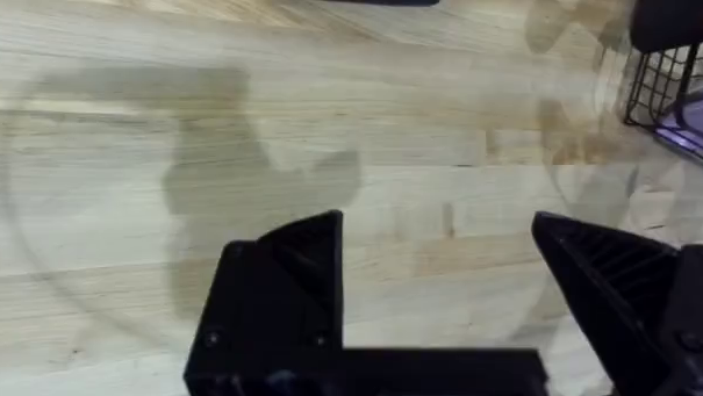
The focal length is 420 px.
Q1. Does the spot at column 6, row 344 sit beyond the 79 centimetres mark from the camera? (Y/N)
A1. N.

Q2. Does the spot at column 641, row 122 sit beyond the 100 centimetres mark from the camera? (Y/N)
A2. N.

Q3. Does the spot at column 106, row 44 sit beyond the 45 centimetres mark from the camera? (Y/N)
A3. N.

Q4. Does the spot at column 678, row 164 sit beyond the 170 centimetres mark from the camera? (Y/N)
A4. N.

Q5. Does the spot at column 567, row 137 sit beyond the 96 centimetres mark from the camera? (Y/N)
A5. N.

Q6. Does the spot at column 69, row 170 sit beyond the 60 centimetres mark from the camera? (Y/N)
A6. N.

